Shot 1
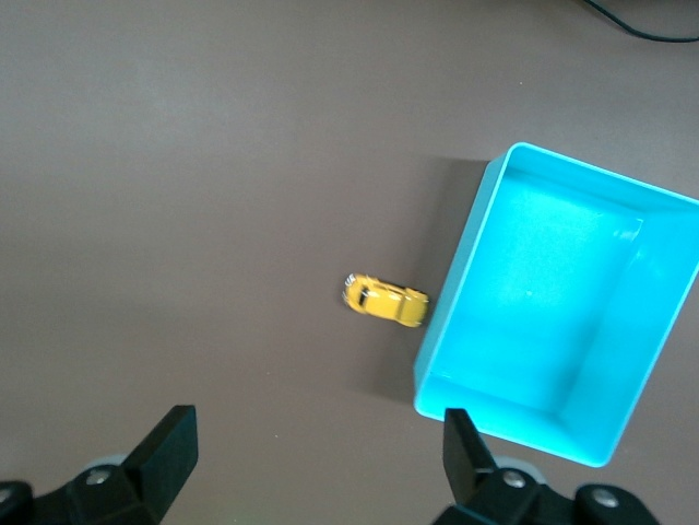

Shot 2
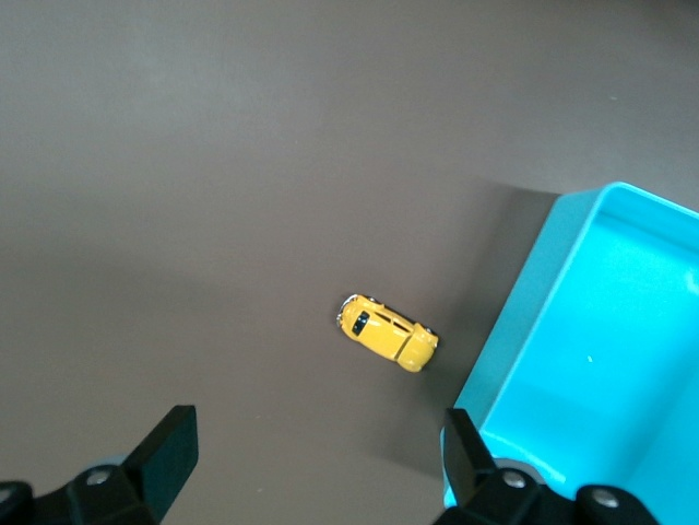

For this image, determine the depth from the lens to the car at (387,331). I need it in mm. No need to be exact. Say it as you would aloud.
four hundred twenty-two millimetres
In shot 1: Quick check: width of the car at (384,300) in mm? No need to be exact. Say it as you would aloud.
forty-five millimetres
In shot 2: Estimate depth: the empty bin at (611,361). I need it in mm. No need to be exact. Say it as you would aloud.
four hundred forty-six millimetres
